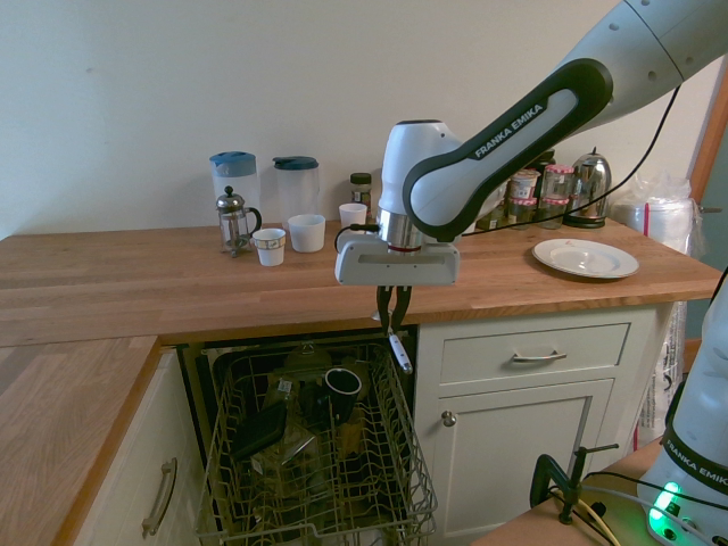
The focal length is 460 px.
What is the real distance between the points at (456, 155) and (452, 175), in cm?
2.4
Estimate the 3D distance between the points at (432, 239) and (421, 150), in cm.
13.9
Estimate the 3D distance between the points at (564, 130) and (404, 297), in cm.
37.1
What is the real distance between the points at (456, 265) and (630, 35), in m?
0.39
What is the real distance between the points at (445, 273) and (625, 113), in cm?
34.3
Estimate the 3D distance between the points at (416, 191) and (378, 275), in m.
0.21
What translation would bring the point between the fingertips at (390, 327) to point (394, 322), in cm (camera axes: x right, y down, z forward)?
0.6, -0.9, -0.7
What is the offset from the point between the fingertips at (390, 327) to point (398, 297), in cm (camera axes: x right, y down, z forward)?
1.1, -5.3, -3.3
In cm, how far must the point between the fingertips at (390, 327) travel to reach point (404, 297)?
6.5
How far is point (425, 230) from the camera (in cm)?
58.5
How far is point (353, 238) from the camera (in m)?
0.70
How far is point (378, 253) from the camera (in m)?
0.72
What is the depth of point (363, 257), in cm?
71.7
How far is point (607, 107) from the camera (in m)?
0.48
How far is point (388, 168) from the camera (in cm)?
66.5
